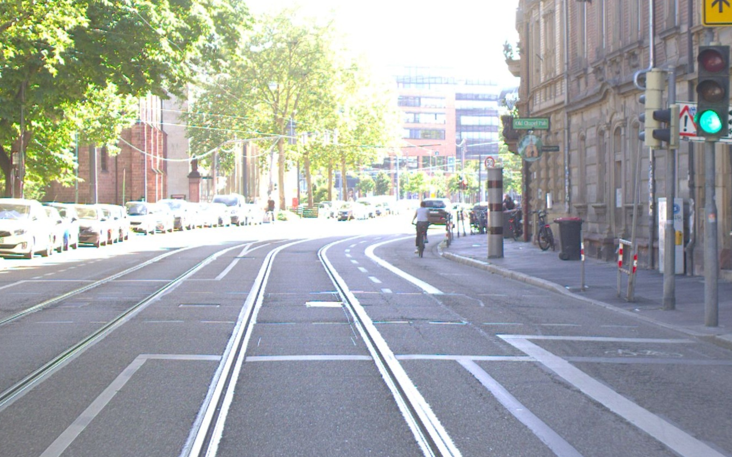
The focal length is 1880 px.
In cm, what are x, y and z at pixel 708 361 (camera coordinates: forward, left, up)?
(1834, -332, -128)

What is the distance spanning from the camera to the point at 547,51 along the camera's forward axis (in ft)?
207

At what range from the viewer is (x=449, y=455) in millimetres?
11396

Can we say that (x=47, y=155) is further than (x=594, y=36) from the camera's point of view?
Yes

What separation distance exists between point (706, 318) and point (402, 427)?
13073mm

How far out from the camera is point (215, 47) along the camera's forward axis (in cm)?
6805

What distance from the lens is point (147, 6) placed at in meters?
63.1

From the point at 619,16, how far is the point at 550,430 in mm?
34882

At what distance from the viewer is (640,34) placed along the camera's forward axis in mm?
42563

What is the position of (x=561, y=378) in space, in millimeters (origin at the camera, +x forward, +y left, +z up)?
(16201, -1681, -1282)

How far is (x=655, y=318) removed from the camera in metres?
25.4

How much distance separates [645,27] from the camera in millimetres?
42256

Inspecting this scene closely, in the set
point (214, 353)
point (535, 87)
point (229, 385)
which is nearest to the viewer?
point (229, 385)

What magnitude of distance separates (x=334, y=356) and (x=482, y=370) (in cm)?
188

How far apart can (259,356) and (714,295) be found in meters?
13.0

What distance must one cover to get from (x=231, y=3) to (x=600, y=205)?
24.3 metres

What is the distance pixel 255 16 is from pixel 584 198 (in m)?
29.5

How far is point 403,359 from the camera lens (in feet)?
59.4

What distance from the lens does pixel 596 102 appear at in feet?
159

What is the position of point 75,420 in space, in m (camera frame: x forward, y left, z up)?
(12.94, 2.00, -1.32)

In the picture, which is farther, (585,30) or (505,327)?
(585,30)

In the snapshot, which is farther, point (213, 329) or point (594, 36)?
point (594, 36)

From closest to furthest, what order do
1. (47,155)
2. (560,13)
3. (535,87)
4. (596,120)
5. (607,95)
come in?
(607,95), (596,120), (560,13), (535,87), (47,155)
